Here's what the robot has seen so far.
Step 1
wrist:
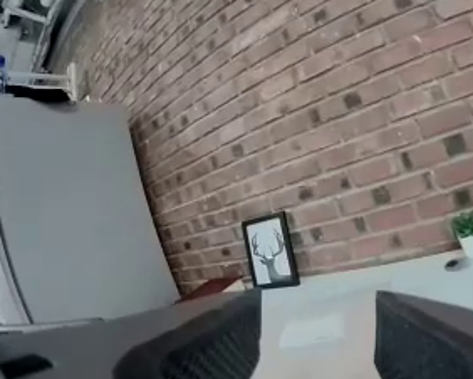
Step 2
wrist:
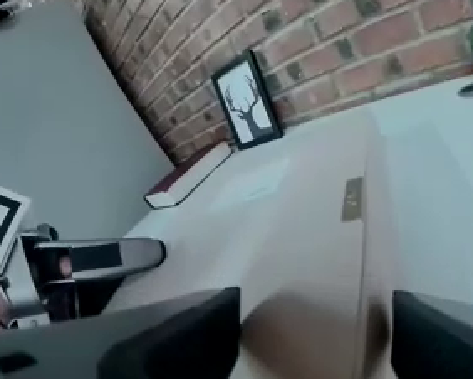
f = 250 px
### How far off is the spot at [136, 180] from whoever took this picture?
88.4 cm

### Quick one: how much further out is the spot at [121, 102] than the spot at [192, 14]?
30.9 cm

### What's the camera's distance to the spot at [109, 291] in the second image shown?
22.1 cm

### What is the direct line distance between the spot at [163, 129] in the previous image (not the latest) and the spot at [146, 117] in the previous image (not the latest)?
13.1 cm

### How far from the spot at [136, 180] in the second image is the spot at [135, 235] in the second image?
28.9 cm

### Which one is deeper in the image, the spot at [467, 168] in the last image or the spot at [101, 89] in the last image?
the spot at [101, 89] in the last image

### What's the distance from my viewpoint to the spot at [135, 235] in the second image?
64.7 cm

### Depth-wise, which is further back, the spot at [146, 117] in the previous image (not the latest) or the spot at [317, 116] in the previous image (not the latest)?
the spot at [146, 117] in the previous image (not the latest)

